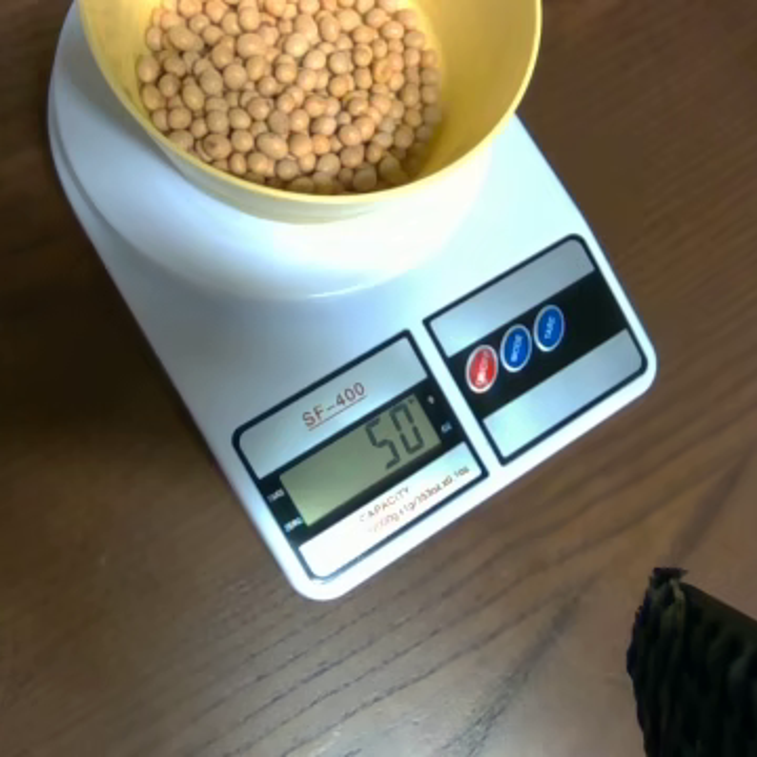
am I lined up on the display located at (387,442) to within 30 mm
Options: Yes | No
No
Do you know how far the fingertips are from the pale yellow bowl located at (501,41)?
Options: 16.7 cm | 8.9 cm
16.7 cm
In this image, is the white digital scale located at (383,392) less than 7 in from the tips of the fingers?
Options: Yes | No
Yes
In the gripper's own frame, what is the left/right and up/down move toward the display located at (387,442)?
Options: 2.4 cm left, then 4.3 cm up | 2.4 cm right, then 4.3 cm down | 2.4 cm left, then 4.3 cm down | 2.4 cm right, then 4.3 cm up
2.4 cm right, then 4.3 cm down
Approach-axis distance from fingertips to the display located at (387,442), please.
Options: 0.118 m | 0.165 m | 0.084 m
0.118 m
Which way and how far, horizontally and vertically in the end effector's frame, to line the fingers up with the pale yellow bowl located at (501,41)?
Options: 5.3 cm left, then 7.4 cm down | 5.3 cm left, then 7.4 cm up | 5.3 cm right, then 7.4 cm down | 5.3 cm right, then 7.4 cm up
5.3 cm right, then 7.4 cm up
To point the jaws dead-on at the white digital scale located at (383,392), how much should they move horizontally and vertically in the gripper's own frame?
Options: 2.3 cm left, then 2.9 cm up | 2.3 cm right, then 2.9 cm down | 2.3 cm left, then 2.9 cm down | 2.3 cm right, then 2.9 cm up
2.3 cm right, then 2.9 cm down
